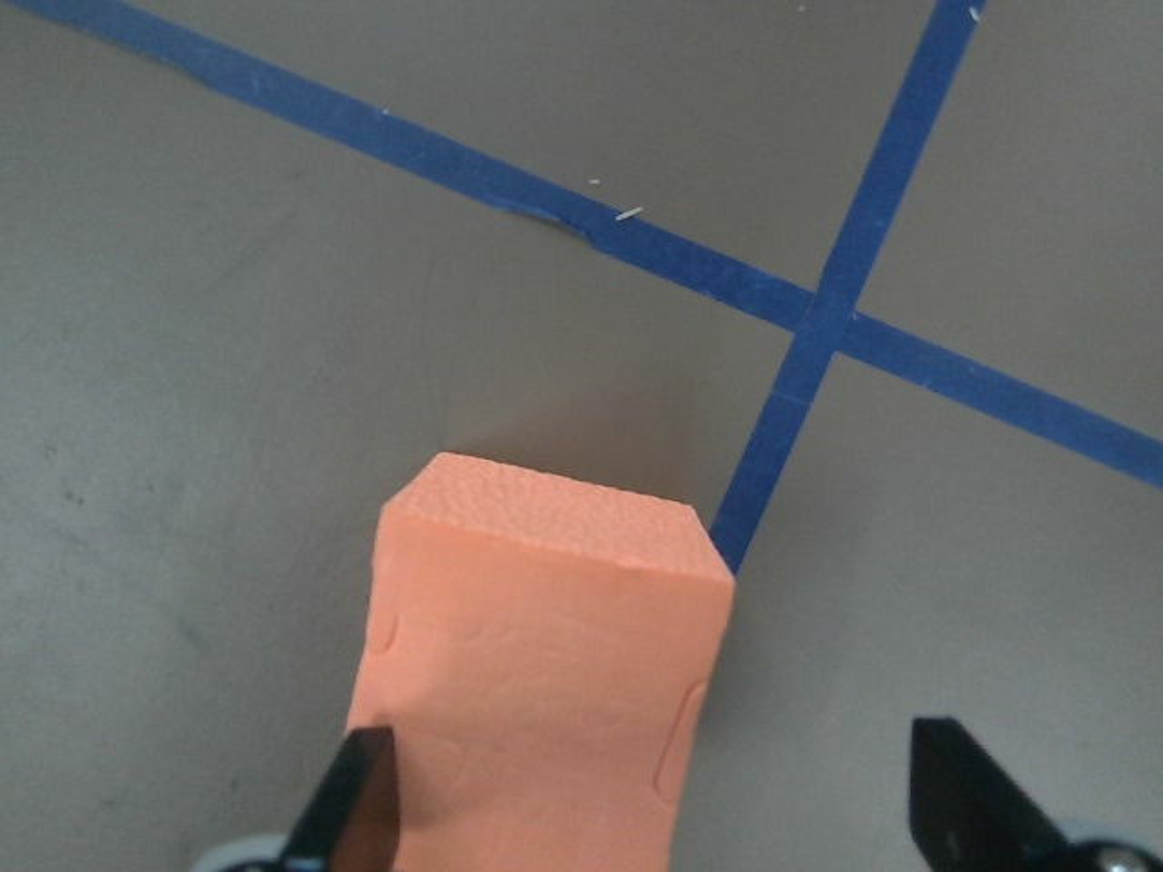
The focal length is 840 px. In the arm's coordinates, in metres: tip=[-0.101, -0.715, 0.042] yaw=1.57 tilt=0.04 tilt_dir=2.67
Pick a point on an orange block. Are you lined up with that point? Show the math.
Orange block: pixel (547, 622)
Where the gripper would land: (648, 742)
Error right in the picture ≈ -0.017 m
Error up in the picture ≈ 0.030 m
Picture right, in the arm's axes = (cos(yaw), sin(yaw)) = (cos(1.57), sin(1.57)) = (0.001, 1.000)
Picture up, in the arm's axes = (-sin(yaw), cos(yaw)) = (-1.000, 0.001)
Move = error right × picture right + error up × picture up = -0.017 × (0.001, 1.000) + 0.030 × (-1.000, 0.001) = (-0.030, -0.017) m
Target = tip + move = (-0.101, -0.715) + (-0.030, -0.017) = (-0.131, -0.732) m
Length of the move = √((-0.030)² + (-0.017)²) = 0.034 m
Lined up (within 0.02 m)? 0.034 ≥ 0.02, so no
